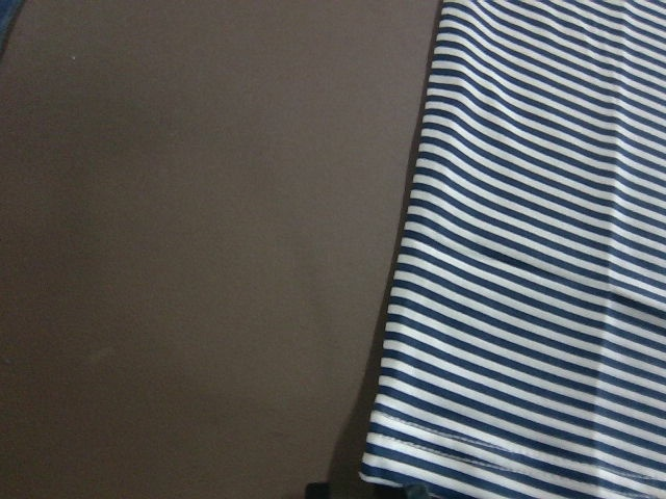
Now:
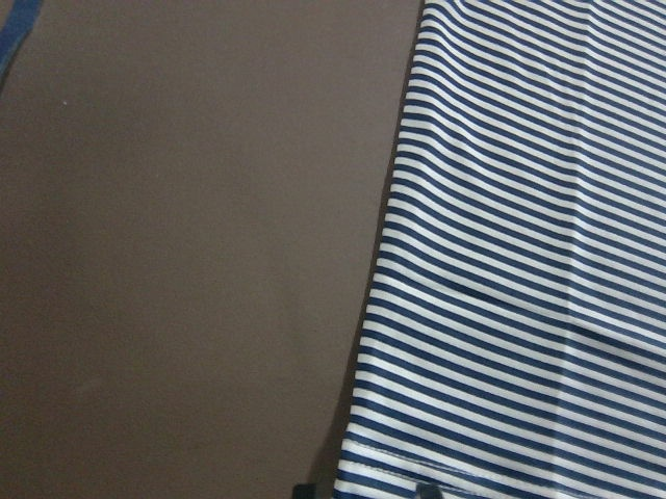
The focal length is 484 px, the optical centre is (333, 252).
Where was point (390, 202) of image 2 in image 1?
[419, 162]
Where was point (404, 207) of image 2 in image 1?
[434, 167]
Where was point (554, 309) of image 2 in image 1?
[593, 277]
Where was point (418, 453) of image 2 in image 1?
[450, 428]
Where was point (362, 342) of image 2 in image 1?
[390, 310]
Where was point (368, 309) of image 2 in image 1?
[397, 275]
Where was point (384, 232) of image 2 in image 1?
[413, 195]
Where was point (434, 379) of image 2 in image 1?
[467, 350]
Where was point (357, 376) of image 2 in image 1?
[386, 346]
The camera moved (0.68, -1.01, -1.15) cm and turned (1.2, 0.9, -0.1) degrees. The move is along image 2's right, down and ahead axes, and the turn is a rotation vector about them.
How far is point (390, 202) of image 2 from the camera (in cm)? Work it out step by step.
Match in image 1: (419, 162)
Lens distortion: small
Corrected for the turn = (419, 162) rotated by (-1.2, -0.9, 0.1) degrees = (411, 173)
Shift in y = 173 − 202 = -29 px
Pixels from centre = 173 − 252 = -79 px
Depth = (focal length × move down − pixels from centre × move ahead) ÷ shift = (484 × (-1.01) − (-79) × (-1.15)) ÷ (-29) = (-488.84 − 90.85) ÷ (-29) = -579.69 ÷ (-29) = 20.0 cm
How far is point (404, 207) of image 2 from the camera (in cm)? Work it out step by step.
Match in image 1: (434, 167)
Lens distortion: small
Corrected for the turn = (434, 167) rotated by (-1.2, -0.9, 0.1) degrees = (426, 178)
Shift in y = 178 − 207 = -29 px
Pixels from centre = 178 − 252 = -74 px
Depth = (focal length × move down − pixels from centre × move ahead) ÷ shift = (484 × (-1.01) − (-74) × (-1.15)) ÷ (-29) = (-488.84 − 85.1) ÷ (-29) = -573.94 ÷ (-29) = 19.8 cm
